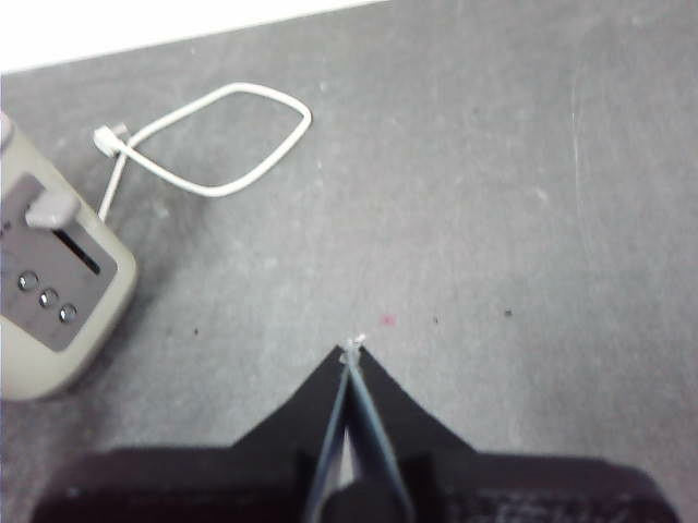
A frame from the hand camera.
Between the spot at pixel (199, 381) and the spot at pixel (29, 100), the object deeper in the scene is the spot at pixel (29, 100).
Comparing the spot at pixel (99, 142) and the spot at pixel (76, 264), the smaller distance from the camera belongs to the spot at pixel (76, 264).
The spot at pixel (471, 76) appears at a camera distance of 54.1cm.
